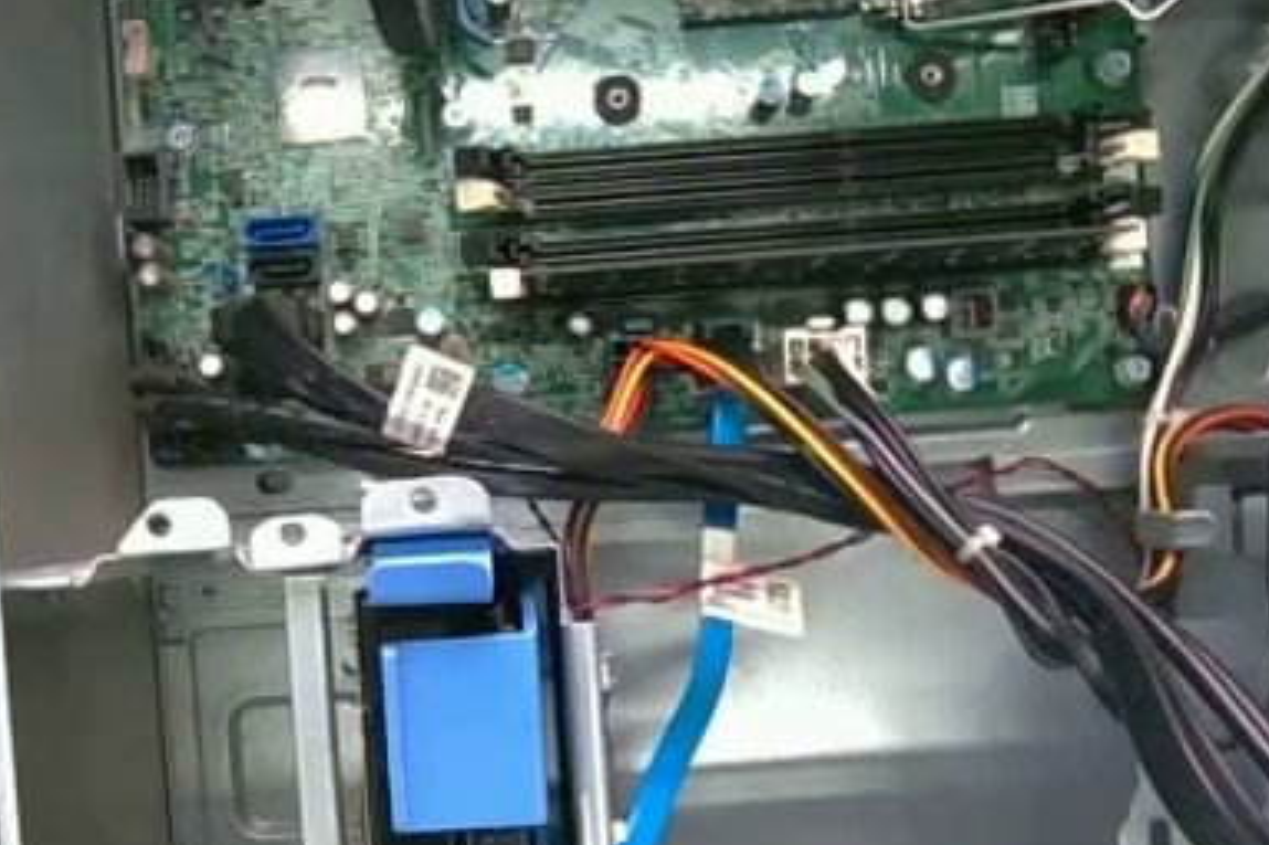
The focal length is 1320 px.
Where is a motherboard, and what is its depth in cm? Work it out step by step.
Location: (528, 67)
Endpoints: (117, 71), (1138, 71)
Apparent size = 1138 − 117 = 1021 px
Actual size ≈ 24.2 cm
Distance = focal length × actual size ÷ apparent size = 1320 × 24.2 ÷ 1021 = 31.3 cm
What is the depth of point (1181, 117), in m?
0.319
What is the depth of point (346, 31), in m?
0.315
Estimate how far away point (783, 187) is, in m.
0.307
